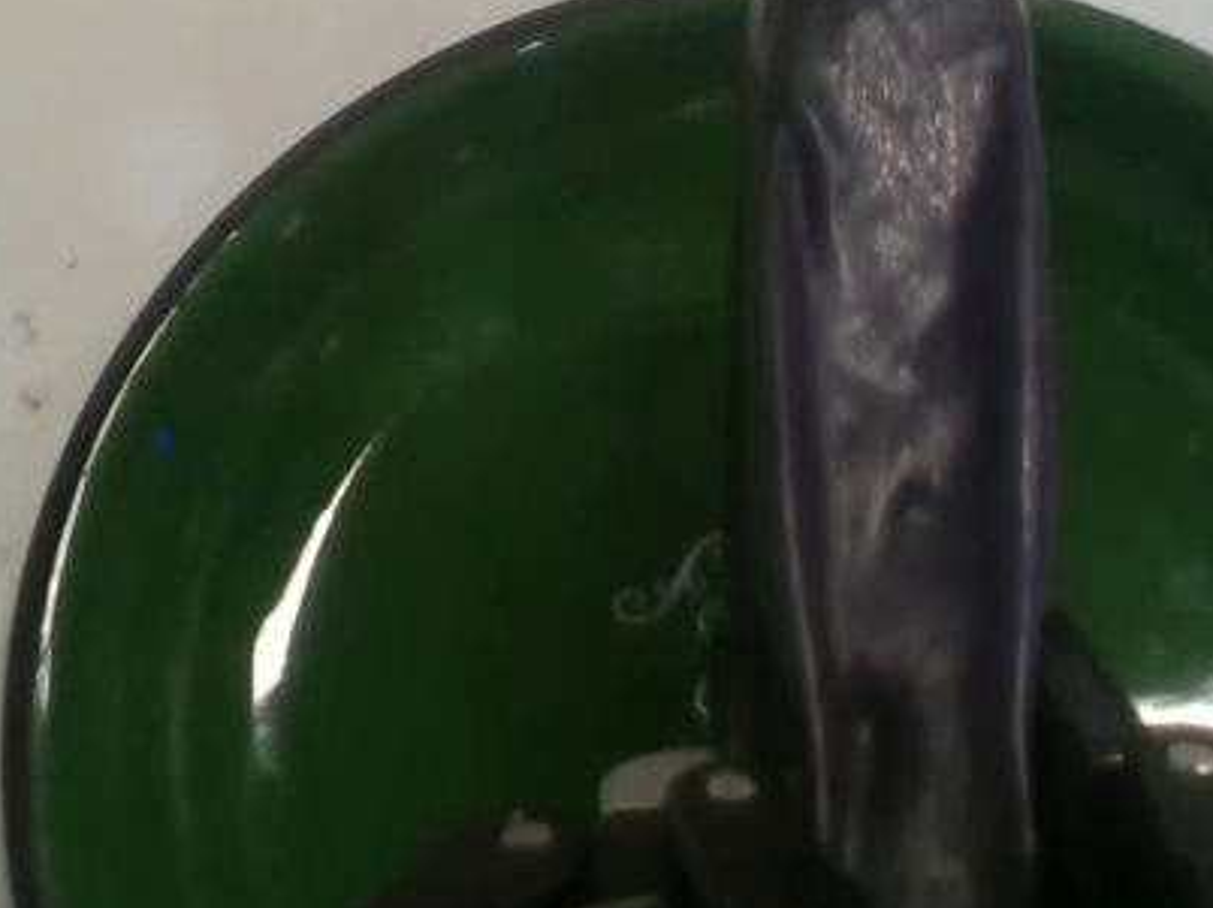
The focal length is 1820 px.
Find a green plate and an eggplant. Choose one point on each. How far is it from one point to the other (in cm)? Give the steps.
Green plate: at (351, 595), depth ≈ 28.5 cm
Eggplant: at (885, 441), depth ≈ 17.0 cm
Offset in the image plane ≈ 6.8 cm
Depth offset = 28.5 − 17.0 = 11.5 cm
Straight-line distance = √(offset in the image plane² + depth offset²) = √(6.8² + 11.5²) = 13.4 cm
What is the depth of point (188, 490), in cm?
27.7
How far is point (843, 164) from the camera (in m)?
0.18
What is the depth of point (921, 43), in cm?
18.3
